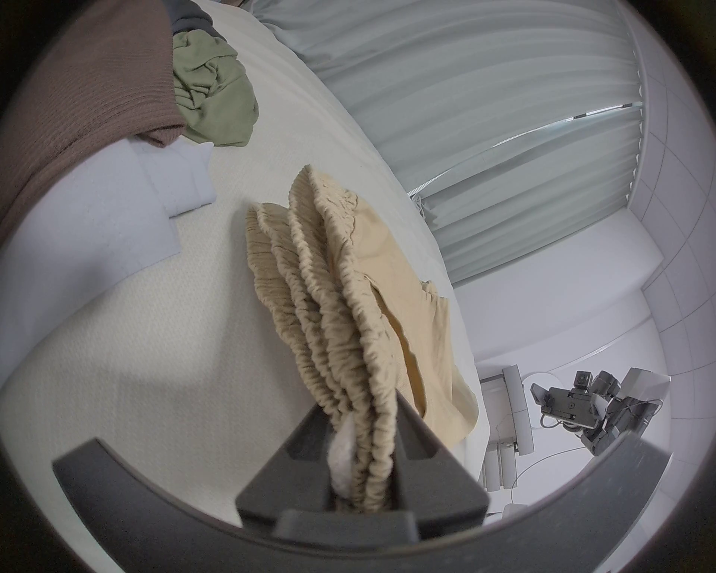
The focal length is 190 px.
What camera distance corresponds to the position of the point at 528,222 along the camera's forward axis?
51.46 inches

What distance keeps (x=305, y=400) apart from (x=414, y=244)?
525 millimetres

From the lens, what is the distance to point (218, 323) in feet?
0.251

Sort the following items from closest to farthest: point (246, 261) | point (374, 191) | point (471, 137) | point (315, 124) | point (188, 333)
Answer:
point (188, 333), point (246, 261), point (315, 124), point (374, 191), point (471, 137)

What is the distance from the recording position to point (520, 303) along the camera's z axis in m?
1.659

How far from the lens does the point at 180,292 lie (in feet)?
0.216

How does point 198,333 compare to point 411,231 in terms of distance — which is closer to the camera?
point 198,333

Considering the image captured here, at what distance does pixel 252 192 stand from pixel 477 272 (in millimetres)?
2244

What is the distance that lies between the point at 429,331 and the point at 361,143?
639 millimetres

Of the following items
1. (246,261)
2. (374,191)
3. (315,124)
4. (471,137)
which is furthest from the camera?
(471,137)

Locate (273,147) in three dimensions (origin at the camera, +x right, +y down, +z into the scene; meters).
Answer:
(-0.083, -0.137, 0.155)

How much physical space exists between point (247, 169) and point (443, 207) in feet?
4.752

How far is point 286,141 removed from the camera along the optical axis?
0.177m

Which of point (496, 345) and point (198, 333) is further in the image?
point (496, 345)

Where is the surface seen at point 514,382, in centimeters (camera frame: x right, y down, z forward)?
(169.0, 103.3, 159.3)

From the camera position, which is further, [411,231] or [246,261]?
[411,231]

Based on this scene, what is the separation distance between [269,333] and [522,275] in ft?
7.875

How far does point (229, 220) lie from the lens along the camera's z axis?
3.84 inches

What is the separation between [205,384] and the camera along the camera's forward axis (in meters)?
0.062

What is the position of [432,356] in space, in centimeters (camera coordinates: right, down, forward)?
(10.5, 9.8, 25.4)

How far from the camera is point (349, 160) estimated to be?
338mm

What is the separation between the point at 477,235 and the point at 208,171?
187.7 centimetres

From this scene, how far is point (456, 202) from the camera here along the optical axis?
48.78 inches
